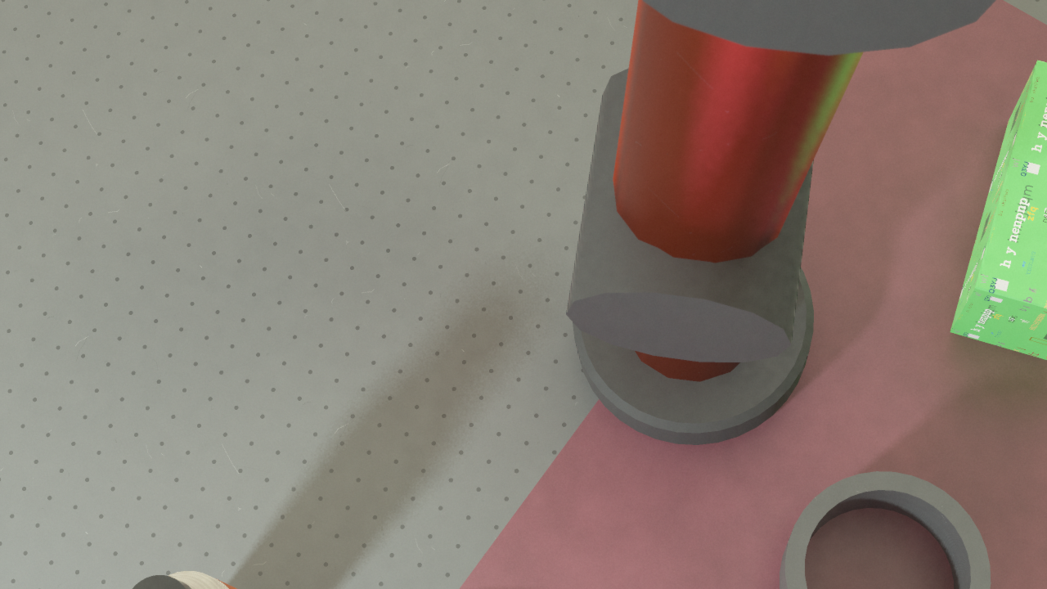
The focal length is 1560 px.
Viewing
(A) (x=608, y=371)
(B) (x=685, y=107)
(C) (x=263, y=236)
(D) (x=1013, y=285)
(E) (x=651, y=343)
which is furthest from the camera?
(C) (x=263, y=236)

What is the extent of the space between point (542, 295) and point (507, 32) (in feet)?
0.52

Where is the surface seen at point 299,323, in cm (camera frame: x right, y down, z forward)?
(-12.1, 1.6, 84.5)

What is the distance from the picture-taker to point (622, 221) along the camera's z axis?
2.029 feet

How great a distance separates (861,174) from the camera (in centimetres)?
83.9

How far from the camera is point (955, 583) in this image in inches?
30.02

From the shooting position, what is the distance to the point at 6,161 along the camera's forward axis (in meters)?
0.89

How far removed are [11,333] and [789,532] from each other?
17.05 inches

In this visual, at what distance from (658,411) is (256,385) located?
219 mm

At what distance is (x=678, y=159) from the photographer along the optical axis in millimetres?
519

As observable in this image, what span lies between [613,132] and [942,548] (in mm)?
288

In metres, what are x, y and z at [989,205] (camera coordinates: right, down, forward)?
(0.238, -0.045, 0.798)

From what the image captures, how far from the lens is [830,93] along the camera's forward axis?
1.552 ft

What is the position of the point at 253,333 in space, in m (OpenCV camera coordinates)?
(-0.146, 0.021, 0.845)

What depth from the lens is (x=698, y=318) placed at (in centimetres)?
62.3

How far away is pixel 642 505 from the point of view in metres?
0.80

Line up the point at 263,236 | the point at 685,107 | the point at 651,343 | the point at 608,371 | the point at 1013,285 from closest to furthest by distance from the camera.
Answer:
the point at 685,107
the point at 651,343
the point at 1013,285
the point at 608,371
the point at 263,236

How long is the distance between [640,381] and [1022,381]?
19.6cm

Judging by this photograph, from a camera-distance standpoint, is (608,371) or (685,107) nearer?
(685,107)

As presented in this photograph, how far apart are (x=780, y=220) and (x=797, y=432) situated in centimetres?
23.3

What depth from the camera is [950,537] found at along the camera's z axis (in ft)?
2.46

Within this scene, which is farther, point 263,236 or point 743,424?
point 263,236
